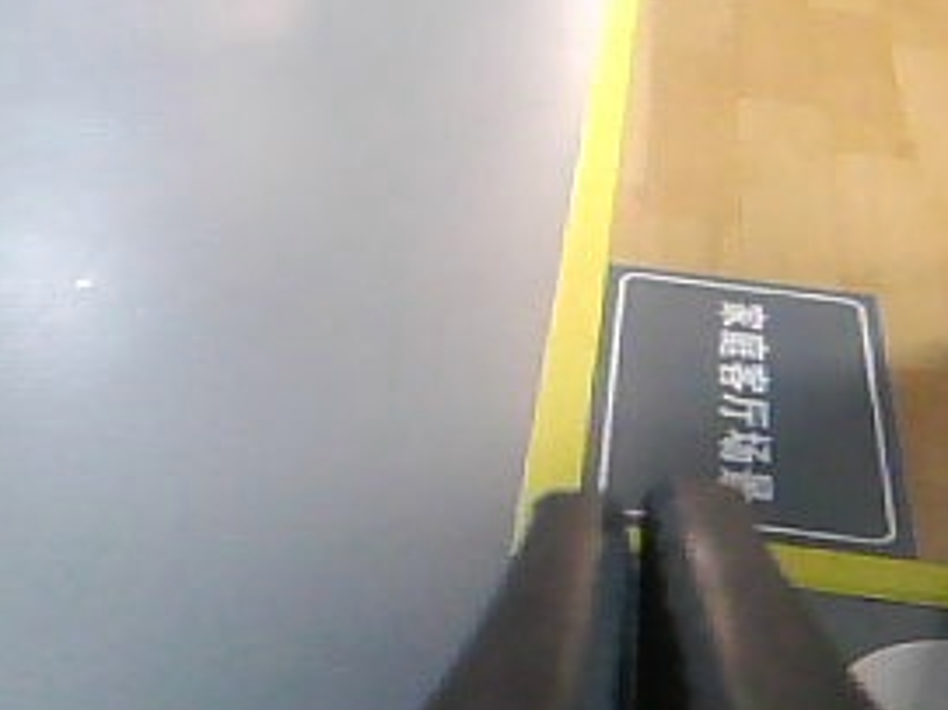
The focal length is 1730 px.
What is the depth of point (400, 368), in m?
1.73
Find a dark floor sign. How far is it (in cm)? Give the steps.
Location: (732, 382)
Endpoints: (600, 392), (892, 426)
Apparent size = sqrt((892 - 600)^2 + (426 - 392)^2) = 294 px
Actual size: about 29.2 cm
Depth = focal length * actual size / apparent size = 1730 * 29.2 / 294 = 171.8 cm
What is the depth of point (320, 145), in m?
2.14
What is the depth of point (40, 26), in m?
2.38
